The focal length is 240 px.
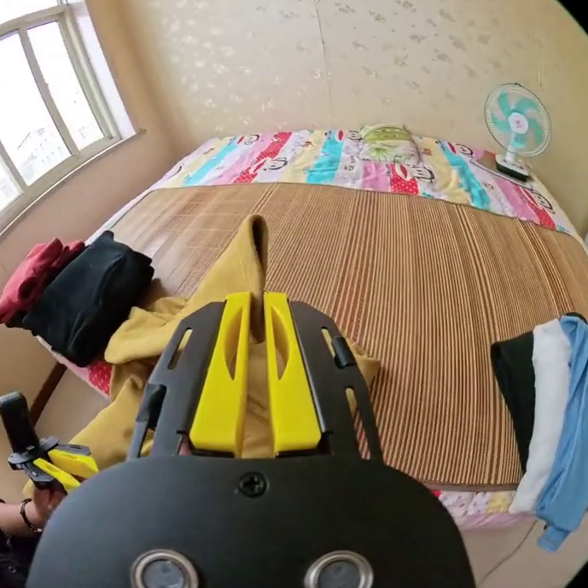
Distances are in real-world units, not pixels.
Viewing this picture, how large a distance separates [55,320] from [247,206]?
0.658 m

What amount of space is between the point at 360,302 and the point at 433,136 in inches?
49.87

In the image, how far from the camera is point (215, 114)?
130.4 centimetres

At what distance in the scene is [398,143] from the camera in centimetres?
94.6

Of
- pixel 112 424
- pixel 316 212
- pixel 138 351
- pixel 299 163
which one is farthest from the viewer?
pixel 299 163

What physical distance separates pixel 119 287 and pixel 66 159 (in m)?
1.404

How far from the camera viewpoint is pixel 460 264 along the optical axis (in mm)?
515

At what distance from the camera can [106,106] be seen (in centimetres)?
102.2

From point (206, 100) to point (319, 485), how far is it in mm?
1871

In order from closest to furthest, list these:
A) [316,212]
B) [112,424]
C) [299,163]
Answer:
[112,424], [316,212], [299,163]

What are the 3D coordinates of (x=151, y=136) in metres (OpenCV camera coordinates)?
(-0.989, -1.171, 1.322)

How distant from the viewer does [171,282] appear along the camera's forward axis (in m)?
0.567

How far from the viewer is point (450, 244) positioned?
56.1 cm

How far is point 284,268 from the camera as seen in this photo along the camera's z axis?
1.829 ft

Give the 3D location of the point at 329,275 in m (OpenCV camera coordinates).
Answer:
(0.081, -0.042, 0.536)

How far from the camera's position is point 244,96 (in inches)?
46.48

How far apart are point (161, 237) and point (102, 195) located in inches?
37.02

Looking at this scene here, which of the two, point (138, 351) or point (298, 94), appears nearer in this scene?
point (138, 351)

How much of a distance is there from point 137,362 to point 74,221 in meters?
1.279

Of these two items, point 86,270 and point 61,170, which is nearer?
point 86,270

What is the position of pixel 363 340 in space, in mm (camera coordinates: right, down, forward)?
(127, 83, 421)

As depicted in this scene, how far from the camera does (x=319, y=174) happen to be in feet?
2.859

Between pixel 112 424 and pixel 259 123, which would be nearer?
pixel 112 424
